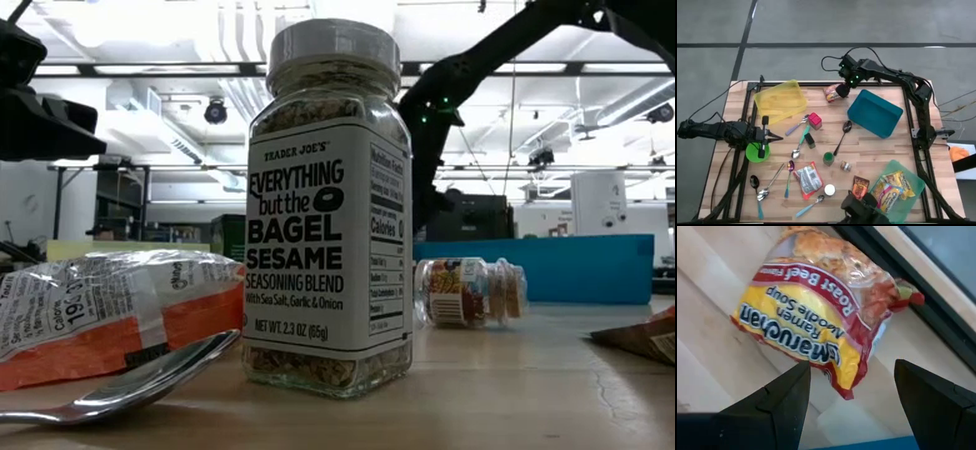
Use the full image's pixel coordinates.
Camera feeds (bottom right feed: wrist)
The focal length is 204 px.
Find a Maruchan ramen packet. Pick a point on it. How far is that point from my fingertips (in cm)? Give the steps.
Where the fingertips would meet: at (857, 372), depth ≈ 10.9 cm
Maruchan ramen packet: at (820, 319), depth ≈ 14.3 cm
Ahead = object depth − fingertip depth = 14.3 − 10.9 = 3.4 cm
Right of the fingertips ≈ -2.3 cm
Down from the fingertips ≈ -3.1 cm
Total distance = √(ahead² + right² + down²) = √(3.4² + (-2.3)² + (-3.1)²) = 5.1 cm
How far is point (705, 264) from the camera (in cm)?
20.1
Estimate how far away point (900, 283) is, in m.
0.154
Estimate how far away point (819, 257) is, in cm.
14.8
